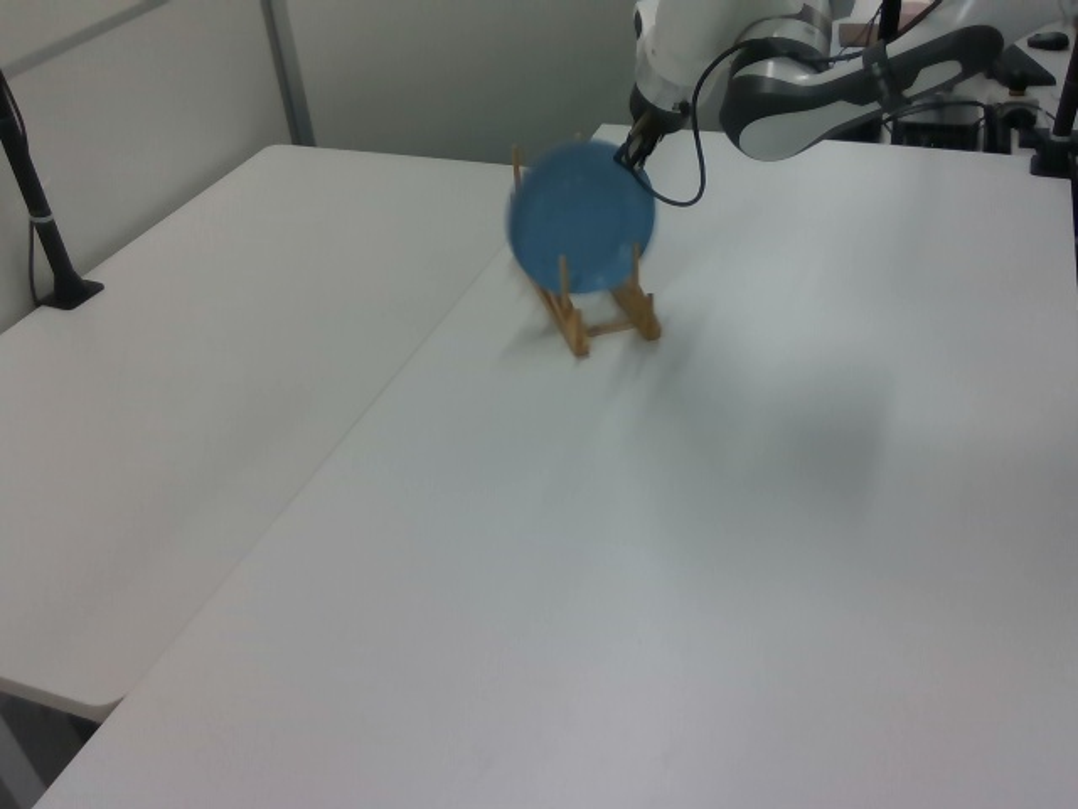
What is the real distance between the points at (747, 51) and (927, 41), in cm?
17.5
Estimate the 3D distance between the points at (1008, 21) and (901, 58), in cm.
8.9
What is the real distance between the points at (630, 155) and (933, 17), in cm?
38.7
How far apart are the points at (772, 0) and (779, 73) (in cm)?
7.2
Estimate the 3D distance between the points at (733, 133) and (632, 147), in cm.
20.3
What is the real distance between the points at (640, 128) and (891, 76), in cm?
32.3
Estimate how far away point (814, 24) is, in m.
1.001
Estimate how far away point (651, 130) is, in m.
1.169
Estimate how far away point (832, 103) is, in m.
0.955
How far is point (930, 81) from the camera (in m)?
0.923
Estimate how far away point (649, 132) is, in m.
1.173
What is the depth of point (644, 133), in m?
1.179
